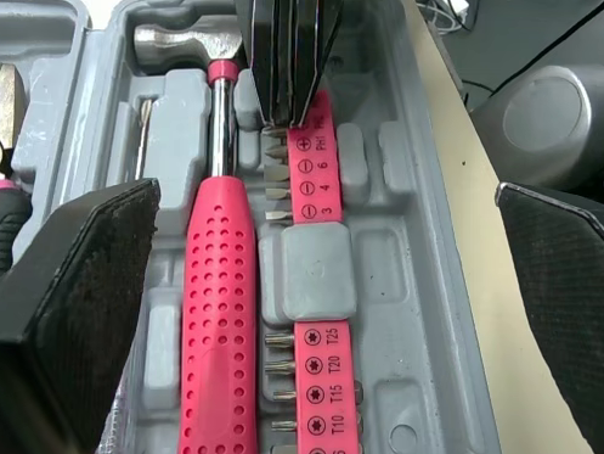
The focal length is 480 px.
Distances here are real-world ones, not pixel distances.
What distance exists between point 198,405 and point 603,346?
0.304 feet

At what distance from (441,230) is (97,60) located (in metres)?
0.144

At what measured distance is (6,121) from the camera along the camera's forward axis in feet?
0.565

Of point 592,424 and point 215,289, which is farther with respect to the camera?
point 215,289

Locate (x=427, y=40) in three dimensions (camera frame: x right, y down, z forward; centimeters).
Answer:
(5.4, -8.0, 20.2)

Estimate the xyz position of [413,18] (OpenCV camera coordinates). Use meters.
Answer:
(0.051, -0.095, 0.213)

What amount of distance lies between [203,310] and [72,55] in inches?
4.66

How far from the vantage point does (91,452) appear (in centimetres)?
7.0

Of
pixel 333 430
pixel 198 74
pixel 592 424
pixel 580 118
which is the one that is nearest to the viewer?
pixel 592 424

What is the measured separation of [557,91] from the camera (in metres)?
0.330

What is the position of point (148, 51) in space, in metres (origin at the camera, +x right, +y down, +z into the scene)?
(-0.062, -0.071, 0.192)

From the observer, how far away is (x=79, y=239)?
0.219ft

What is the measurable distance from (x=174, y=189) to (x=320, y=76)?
0.060 meters

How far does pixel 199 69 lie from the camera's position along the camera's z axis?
0.184 m

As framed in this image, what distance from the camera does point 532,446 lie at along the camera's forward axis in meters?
0.125

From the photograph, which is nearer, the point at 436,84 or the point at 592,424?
the point at 592,424

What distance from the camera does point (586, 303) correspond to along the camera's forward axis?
0.070 m

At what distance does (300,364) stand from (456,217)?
0.242 feet

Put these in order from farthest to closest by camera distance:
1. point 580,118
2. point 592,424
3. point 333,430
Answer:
point 580,118 → point 333,430 → point 592,424

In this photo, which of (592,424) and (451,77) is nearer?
(592,424)

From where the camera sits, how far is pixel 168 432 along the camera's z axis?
124 mm

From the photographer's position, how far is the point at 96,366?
6.9cm

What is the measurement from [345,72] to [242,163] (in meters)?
0.059
